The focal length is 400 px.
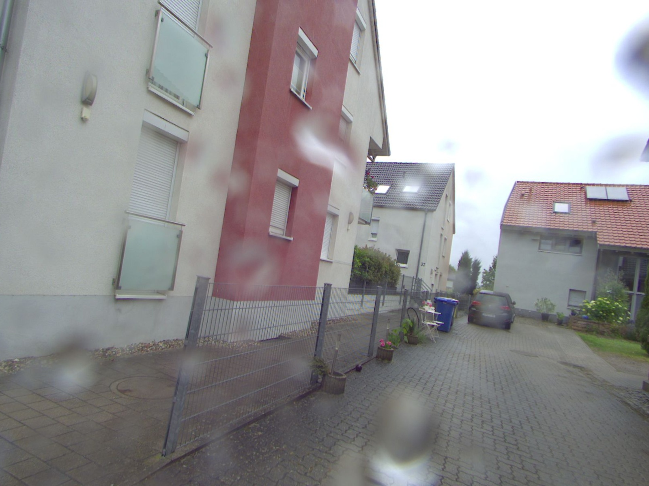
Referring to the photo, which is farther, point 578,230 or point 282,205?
point 578,230

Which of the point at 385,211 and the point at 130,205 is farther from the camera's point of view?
the point at 385,211

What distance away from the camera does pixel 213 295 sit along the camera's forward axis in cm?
721

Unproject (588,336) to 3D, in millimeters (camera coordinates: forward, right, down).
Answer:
(18579, 11982, 4110)

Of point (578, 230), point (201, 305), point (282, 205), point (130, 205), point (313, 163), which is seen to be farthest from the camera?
point (578, 230)

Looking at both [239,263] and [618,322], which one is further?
[618,322]

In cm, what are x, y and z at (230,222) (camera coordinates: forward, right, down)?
(727, -173, -37)

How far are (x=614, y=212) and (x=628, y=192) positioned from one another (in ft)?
10.9

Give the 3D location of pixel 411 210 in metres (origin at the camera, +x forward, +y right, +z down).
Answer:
(25.80, 5.54, -1.98)

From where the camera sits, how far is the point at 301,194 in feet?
29.0

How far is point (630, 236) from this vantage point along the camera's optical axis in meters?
24.1

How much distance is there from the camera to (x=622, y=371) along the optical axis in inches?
446

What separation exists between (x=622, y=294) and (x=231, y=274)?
2251 cm

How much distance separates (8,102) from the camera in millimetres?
4124

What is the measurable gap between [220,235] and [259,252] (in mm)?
797

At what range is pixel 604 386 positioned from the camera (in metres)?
8.91

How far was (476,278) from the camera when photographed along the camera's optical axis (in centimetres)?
3588

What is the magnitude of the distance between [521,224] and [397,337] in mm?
21975

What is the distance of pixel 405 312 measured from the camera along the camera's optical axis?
9677 millimetres

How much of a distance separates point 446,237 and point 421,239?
6630 mm

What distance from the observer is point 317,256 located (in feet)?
32.5

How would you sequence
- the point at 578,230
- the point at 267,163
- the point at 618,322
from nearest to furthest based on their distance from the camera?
1. the point at 267,163
2. the point at 618,322
3. the point at 578,230

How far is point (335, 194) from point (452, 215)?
76.5 feet
